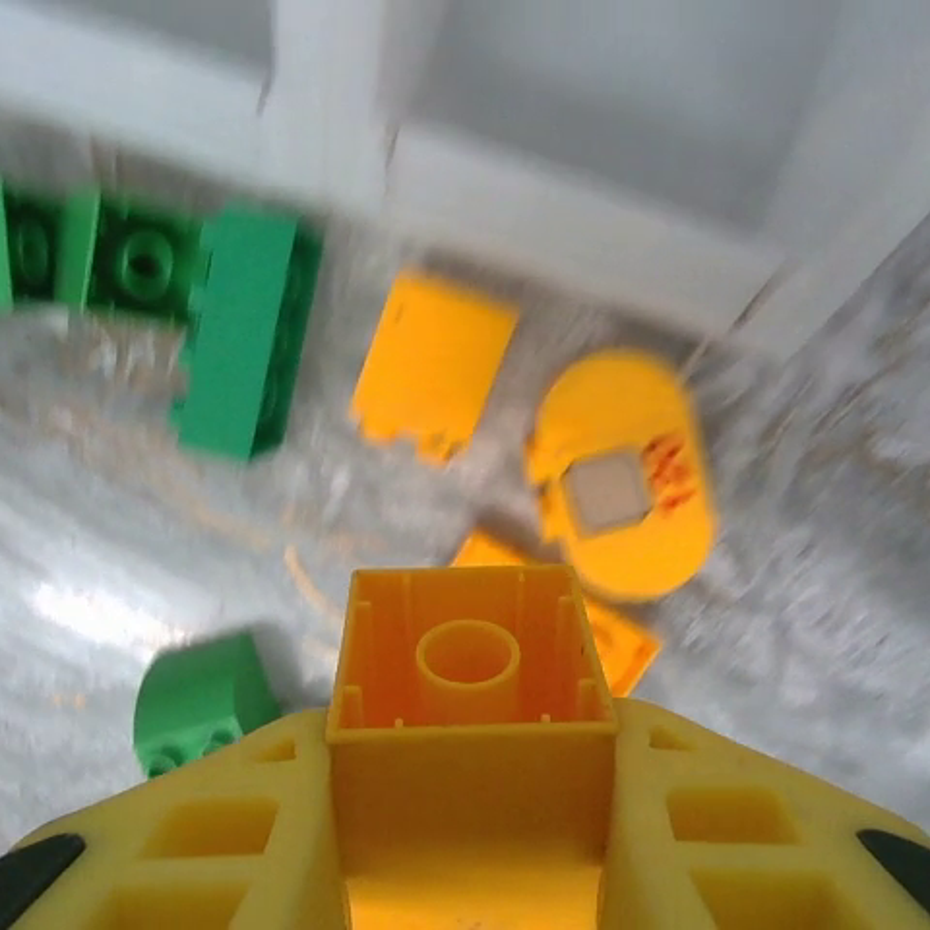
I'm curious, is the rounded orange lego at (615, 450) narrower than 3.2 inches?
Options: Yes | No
Yes
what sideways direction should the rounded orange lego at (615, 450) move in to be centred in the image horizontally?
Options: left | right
left
